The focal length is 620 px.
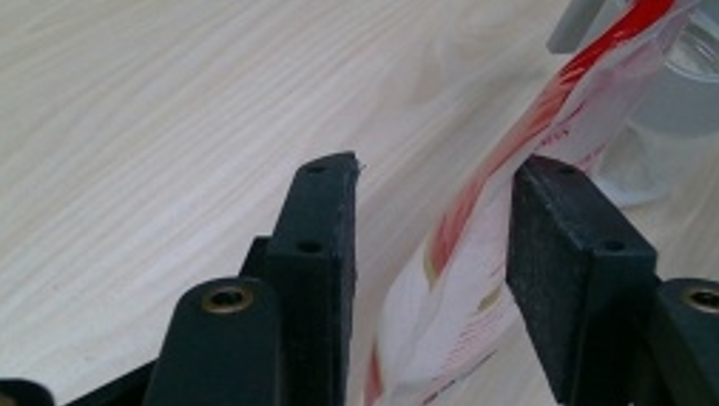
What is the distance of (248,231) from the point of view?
29.9 centimetres

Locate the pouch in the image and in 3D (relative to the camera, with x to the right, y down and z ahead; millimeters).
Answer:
(532,151), at (34, -10, 120)

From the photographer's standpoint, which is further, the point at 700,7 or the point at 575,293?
the point at 700,7

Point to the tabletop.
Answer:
[78, 123]

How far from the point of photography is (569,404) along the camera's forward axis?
0.086 meters

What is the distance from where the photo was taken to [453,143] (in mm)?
350

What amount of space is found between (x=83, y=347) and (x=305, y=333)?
207mm

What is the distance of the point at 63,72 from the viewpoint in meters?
0.341

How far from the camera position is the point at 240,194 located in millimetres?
311

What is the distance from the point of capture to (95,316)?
0.266 metres

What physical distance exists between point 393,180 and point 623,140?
0.119 meters

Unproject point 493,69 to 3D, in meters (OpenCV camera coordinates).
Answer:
(0.086, -0.085, 0.392)

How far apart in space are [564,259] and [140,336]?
0.221 meters

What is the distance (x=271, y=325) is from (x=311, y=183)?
3.8cm

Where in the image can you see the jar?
[703, 66]

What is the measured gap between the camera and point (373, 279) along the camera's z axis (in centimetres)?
29.3

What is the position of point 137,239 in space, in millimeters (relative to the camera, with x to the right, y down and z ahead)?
(-101, 17, 289)

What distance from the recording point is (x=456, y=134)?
354 millimetres

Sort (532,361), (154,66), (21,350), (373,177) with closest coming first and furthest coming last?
(21,350) < (532,361) < (373,177) < (154,66)

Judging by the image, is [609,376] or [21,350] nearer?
[609,376]
